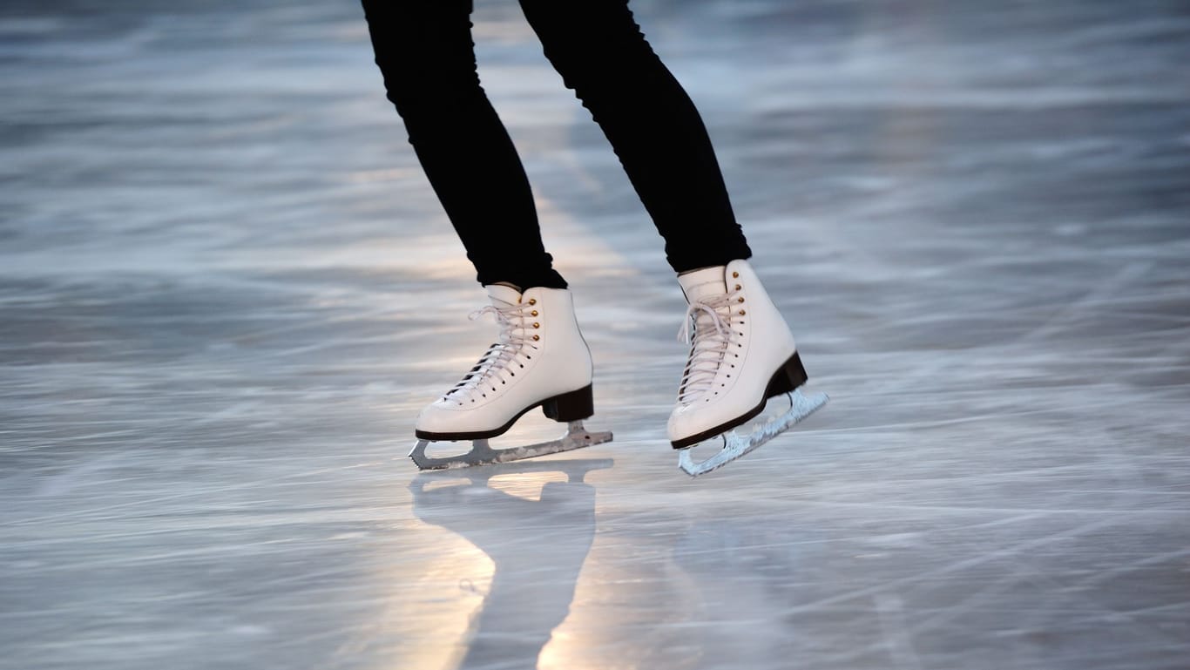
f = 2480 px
In the real world, how long is the figure skate boot at [733, 367]? Answer in m.
0.27 m.
The figure skate boot at [733, 367] is how far from the camera? Answer in m.
3.32 m.
how far apart the skate blade at [512, 452] and the figure skate boot at [733, 367]
Answer in m.
0.36 m.
